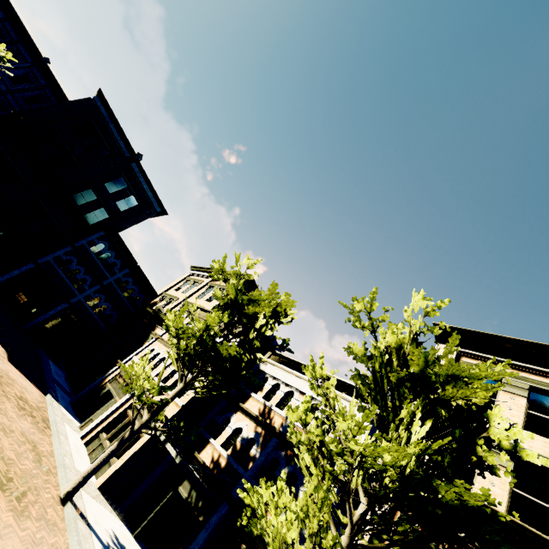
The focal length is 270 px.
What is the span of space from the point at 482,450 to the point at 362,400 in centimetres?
652

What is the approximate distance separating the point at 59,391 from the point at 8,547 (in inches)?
539

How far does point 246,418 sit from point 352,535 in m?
8.03

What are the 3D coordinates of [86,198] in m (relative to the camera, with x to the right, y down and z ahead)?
(-16.89, -6.81, 24.62)

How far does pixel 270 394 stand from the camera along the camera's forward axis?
14.3m

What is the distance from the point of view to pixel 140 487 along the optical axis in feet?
39.5

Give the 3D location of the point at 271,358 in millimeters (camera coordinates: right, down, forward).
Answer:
(-179, 5026, 16328)

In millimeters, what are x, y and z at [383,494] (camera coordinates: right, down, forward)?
(2330, 4687, 5848)

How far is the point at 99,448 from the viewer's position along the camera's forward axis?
1307 centimetres

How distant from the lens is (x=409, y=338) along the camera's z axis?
7477 mm

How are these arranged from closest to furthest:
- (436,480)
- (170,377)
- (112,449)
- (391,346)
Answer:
(436,480) < (391,346) < (112,449) < (170,377)

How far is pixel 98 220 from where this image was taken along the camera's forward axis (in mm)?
25375

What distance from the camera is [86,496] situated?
970cm

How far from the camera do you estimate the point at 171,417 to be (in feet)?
42.4

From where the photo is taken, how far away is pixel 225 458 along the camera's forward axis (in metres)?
12.0

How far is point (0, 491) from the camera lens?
6414 millimetres

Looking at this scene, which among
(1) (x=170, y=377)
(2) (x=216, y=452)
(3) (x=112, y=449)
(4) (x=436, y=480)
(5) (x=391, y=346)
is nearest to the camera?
(4) (x=436, y=480)

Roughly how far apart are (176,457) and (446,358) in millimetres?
9355

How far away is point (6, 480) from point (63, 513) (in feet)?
7.23

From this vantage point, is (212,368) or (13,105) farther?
(13,105)

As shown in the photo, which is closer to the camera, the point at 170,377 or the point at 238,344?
the point at 238,344

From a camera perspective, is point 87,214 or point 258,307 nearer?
point 258,307

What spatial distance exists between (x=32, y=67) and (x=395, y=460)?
37.5 metres
